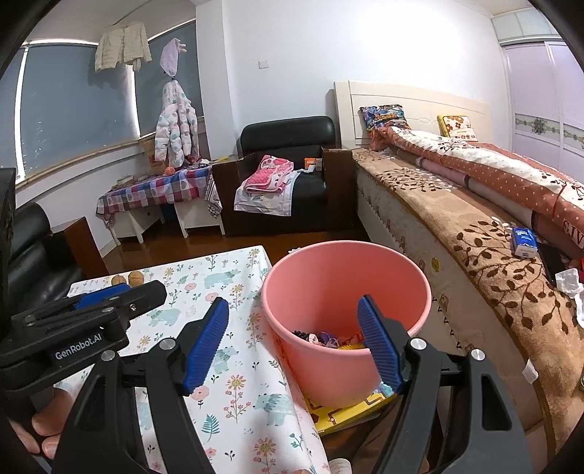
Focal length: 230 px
Q: Of the yellow printed sheet at (346, 412) and the bed at (456, 218), which sits deeper in the scene?
A: The bed.
Q: Range to the point at (413, 152) in cm?
A: 102.1 centimeters.
Q: Which is further off, the point at (242, 118) or the point at (244, 358)?
A: The point at (242, 118).
Q: Roughly how much farther back than the point at (361, 390) is the point at (371, 193) in cm?
A: 81.0 centimeters.
